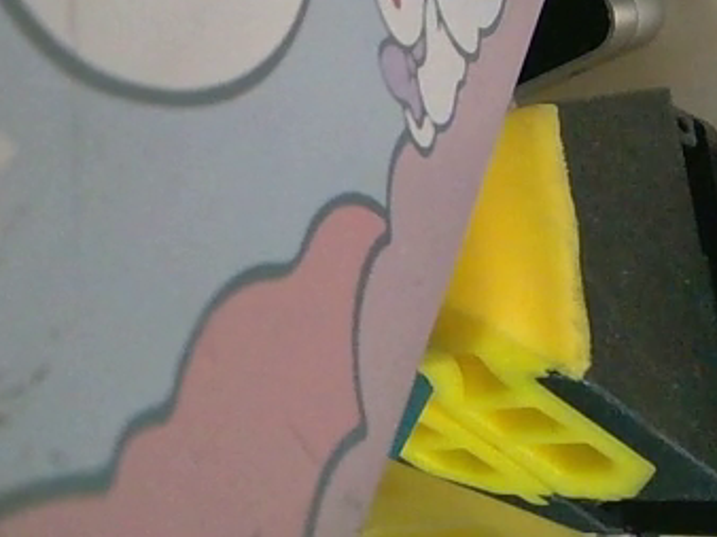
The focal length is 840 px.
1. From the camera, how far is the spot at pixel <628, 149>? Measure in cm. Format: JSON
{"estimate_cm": 11.9}
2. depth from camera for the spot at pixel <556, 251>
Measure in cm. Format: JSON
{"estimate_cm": 10.2}
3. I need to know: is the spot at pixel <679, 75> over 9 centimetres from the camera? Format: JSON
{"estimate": true}
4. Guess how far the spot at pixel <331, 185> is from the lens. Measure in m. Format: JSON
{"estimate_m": 0.064}
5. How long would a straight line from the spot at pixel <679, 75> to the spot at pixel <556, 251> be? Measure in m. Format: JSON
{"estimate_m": 0.093}
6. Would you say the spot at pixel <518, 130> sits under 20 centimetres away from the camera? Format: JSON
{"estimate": true}
